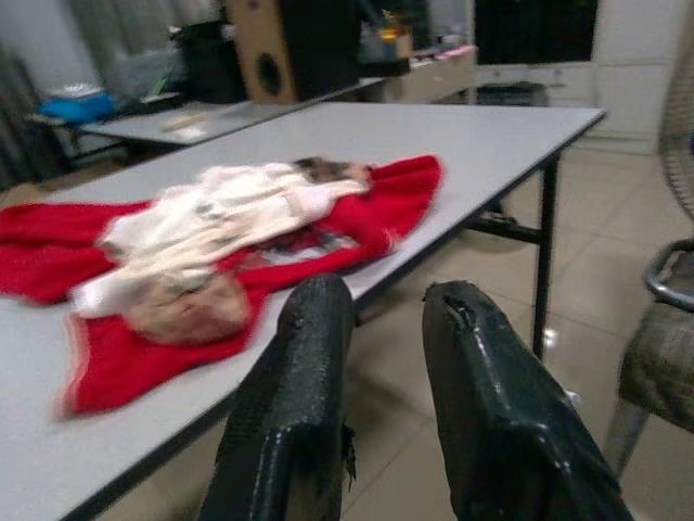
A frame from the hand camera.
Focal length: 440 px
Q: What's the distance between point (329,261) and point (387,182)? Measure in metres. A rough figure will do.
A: 0.19 metres
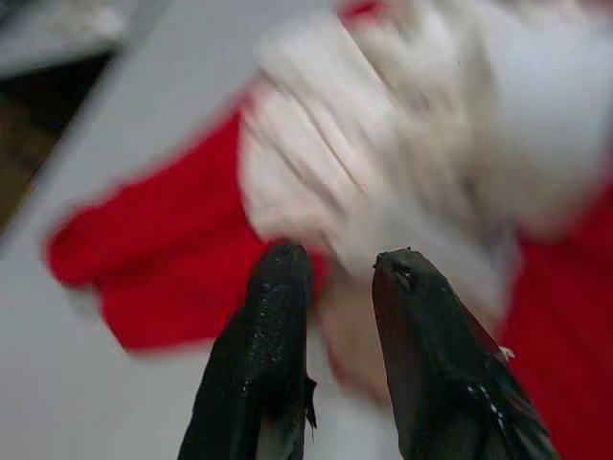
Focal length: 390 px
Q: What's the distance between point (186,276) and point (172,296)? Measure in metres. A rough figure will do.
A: 0.02 metres
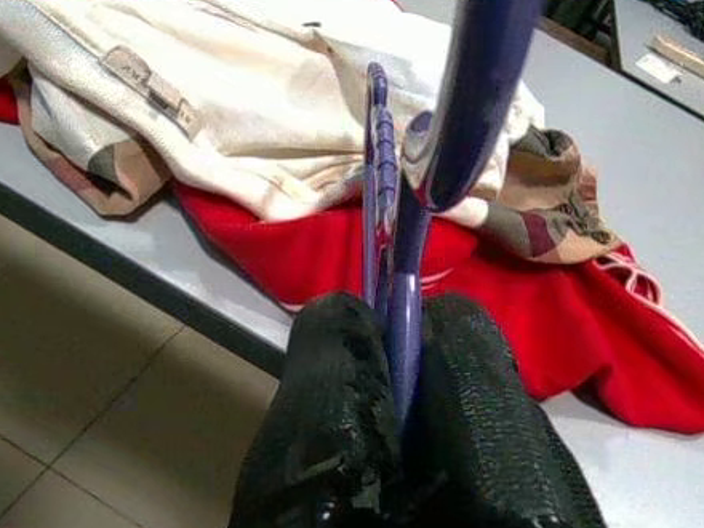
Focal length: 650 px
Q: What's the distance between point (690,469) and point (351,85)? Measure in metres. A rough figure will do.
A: 0.24 metres
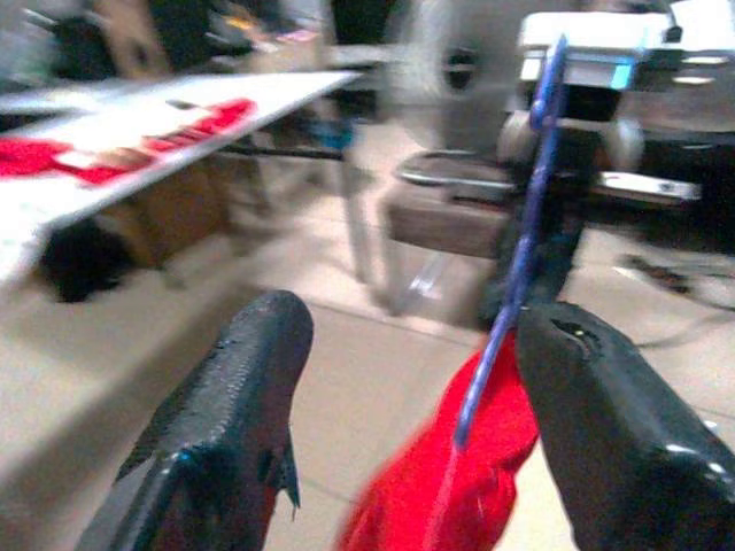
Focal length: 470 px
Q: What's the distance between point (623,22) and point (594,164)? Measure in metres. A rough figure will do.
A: 0.06 metres
